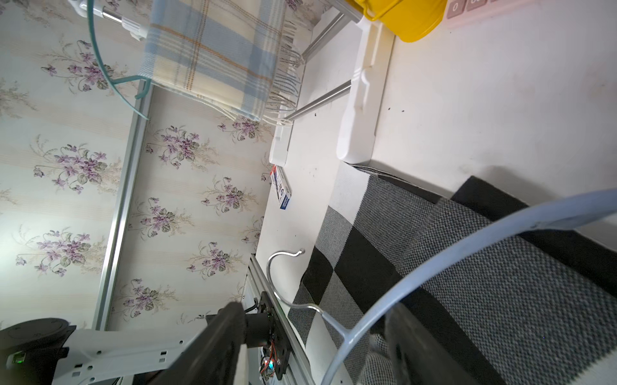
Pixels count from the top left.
Tell me how far into the scene the spot at <493, 26> sits, measured from the camera. I need it in centimetres. Answer: 20.4 centimetres
Could you estimate how far the spot at <533, 99> is from the camera, in centimetres? Answer: 16.8 centimetres
depth from camera for the spot at <69, 175>
I need it in centimetres. Answer: 55.5 centimetres
How far off is the spot at <142, 110> from whoever took this picture, in centimetres? Answer: 58.1 centimetres
